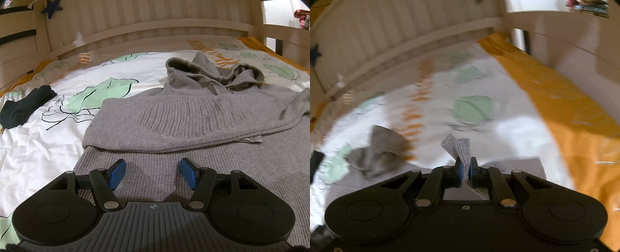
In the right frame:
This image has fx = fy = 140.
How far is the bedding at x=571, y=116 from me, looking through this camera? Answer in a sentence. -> From the lens, the bedding at x=571, y=116 is about 27.4 cm away.
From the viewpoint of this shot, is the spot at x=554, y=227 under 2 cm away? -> no
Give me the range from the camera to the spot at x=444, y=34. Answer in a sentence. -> The scene depth at the spot at x=444, y=34 is 85.6 cm.
